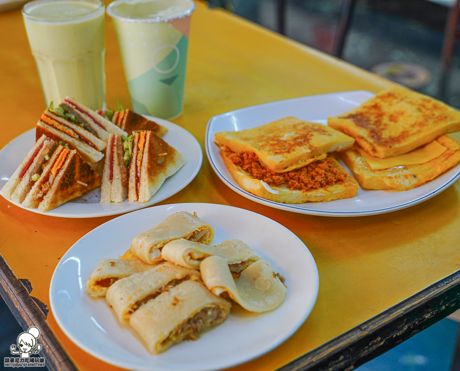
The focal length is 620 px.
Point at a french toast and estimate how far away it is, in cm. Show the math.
Position in the image: (285, 142)
Edges: (216, 142), (353, 141)
Span in the image = √((353 − 216)² + (142 − 141)²) = 137 px
Real span ≈ 13.6 cm
Distance = focal length × real span / span in the image = 620 × 13.6 / 137 = 61.5 cm
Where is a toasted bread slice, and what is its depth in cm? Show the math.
Position in the image: (294, 193)
Edges: (233, 177), (357, 190)
Span in the image = √((357 − 233)² + (190 − 177)²) = 125 px
Real span ≈ 11.3 cm
Distance = focal length × real span / span in the image = 620 × 11.3 / 125 = 56.0 cm
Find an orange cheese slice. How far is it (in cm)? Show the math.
Position in the image: (406, 158)
Edges: (367, 162), (446, 149)
Span in the image = √((446 − 367)² + (162 − 149)²) = 80 px
Real span ≈ 8.1 cm
Distance = focal length × real span / span in the image = 620 × 8.1 / 80 = 62.8 cm
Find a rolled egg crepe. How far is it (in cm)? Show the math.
Position in the image: (178, 315)
Edges: (136, 330), (225, 300)
Span in the image = √((225 − 136)² + (330 − 300)²) = 94 px
Real span ≈ 6.6 cm
Distance = focal length × real span / span in the image = 620 × 6.6 / 94 = 43.5 cm
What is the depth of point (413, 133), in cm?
63.0
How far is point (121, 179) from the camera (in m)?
0.565
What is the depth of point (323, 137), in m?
0.614
